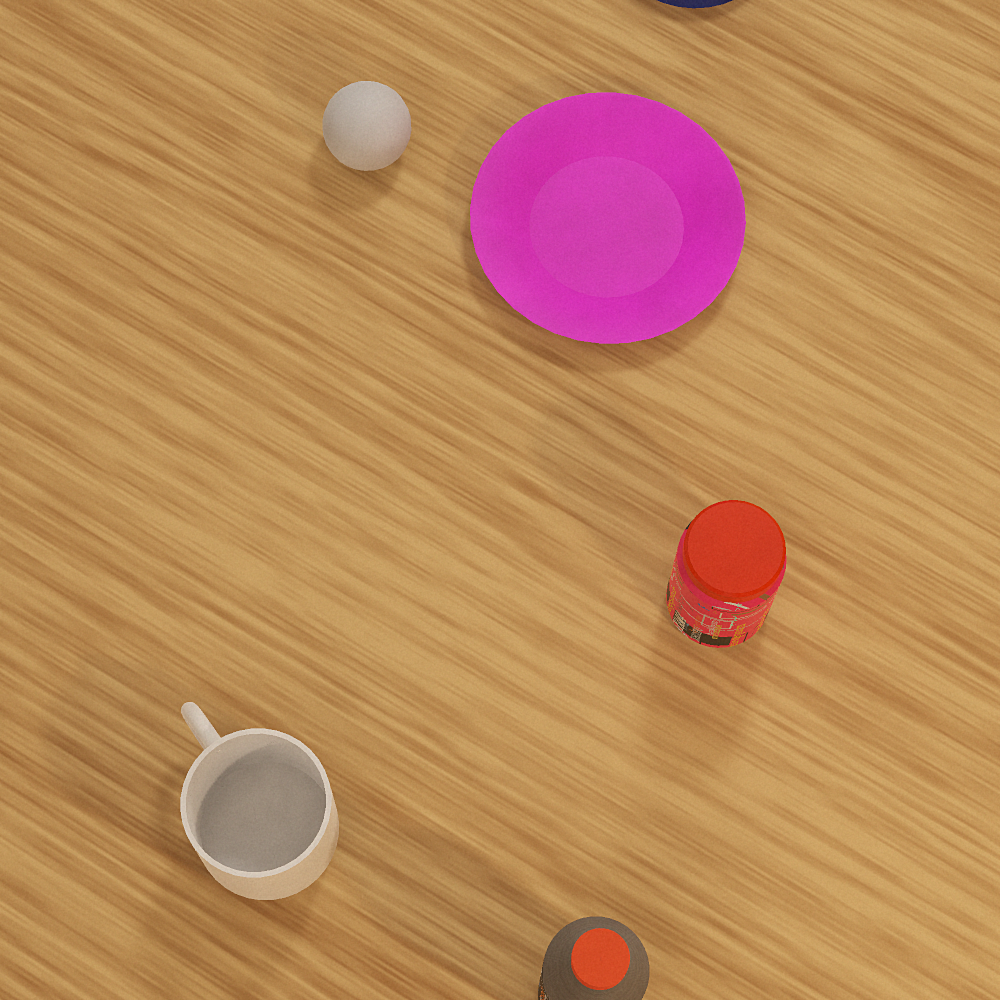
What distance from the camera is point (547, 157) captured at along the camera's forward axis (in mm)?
1548

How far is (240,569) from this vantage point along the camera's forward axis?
1.47 metres

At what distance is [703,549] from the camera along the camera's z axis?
1361 millimetres

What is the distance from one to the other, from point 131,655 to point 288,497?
136 millimetres

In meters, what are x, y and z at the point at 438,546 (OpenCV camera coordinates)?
(-0.038, 0.028, 1.474)

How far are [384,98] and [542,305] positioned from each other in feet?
0.54

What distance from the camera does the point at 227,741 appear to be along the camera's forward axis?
4.447ft

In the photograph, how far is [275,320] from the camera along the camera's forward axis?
59.83 inches

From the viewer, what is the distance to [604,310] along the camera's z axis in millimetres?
1514

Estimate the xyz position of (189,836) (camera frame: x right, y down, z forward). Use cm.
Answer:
(-17.2, 18.7, 133.6)

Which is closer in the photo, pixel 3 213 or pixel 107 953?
pixel 107 953

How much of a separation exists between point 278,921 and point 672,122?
0.56 metres

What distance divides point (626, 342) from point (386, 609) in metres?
0.22

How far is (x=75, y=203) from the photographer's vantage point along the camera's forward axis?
154.4 centimetres

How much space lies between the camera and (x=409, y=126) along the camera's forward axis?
152.5 cm
